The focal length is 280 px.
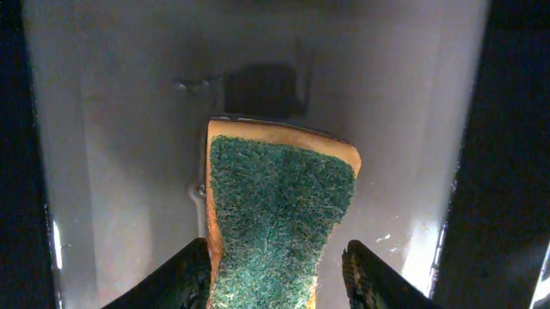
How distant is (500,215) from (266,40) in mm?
110

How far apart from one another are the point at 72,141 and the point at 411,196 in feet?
0.46

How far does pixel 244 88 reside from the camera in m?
0.11

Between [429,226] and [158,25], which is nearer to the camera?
[158,25]

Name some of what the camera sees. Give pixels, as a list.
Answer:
- green-and-yellow sponge [279, 189]

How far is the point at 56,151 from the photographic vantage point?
0.353ft

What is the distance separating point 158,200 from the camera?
115 millimetres

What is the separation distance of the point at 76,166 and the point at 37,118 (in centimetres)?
2.2

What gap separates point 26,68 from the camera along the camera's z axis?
0.326ft

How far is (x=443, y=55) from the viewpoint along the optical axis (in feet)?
0.36

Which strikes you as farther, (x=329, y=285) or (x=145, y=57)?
(x=329, y=285)

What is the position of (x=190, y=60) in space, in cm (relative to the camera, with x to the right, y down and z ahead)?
(-3.2, -3.5, 10.4)

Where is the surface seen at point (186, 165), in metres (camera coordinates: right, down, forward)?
(-0.036, 0.004, 0.113)

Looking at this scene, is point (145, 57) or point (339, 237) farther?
point (339, 237)

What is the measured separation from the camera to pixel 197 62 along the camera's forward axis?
4.10 inches

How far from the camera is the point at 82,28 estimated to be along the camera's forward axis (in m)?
0.10

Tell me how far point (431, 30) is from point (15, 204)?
17.2 centimetres

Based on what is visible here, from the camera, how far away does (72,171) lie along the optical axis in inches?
4.32
